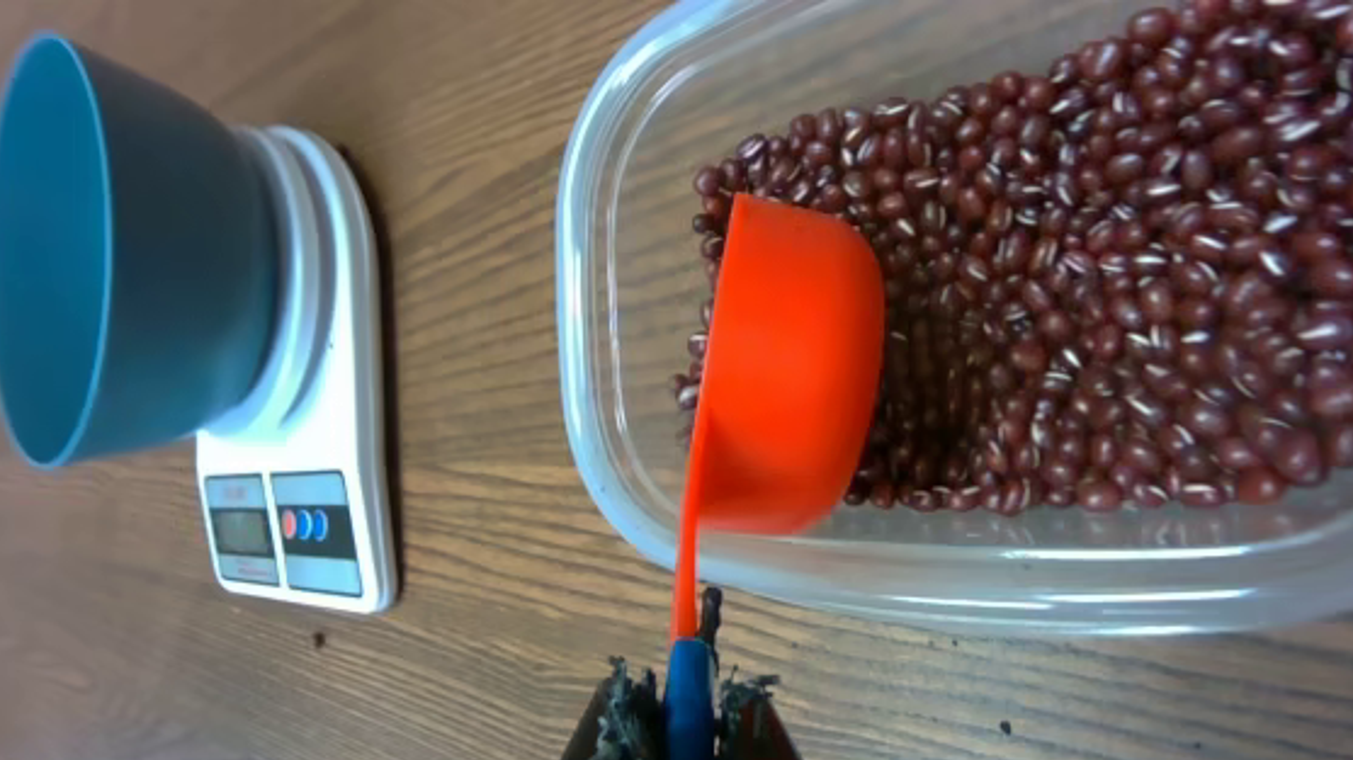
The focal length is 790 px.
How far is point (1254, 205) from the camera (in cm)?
13.6
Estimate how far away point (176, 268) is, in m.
0.274
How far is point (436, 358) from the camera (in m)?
0.326
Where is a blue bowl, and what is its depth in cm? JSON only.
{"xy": [127, 210], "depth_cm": 25.9}
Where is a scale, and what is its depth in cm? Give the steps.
Location: (290, 452)
Edges: (271, 127), (302, 602)
Size in pixels = sqrt((302 - 271)**2 + (602 - 127)**2) = 476 px
Actual size ~ 21.3 cm
Depth = focal length * actual size / size in pixels = 790 * 21.3 / 476 = 35.4 cm
